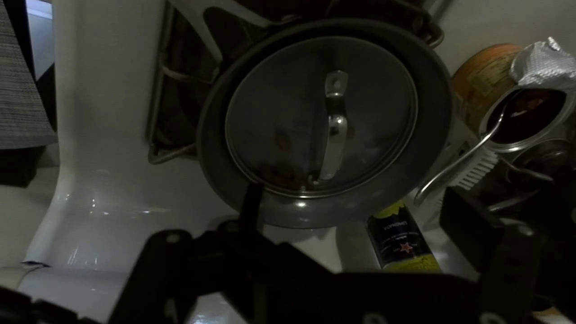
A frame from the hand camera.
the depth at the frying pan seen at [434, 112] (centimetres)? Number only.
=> 27
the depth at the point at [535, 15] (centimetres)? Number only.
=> 30
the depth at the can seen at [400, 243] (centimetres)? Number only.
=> 38
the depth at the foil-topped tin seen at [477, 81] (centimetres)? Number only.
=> 30
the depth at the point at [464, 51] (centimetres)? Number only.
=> 31
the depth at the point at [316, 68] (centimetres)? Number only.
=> 24
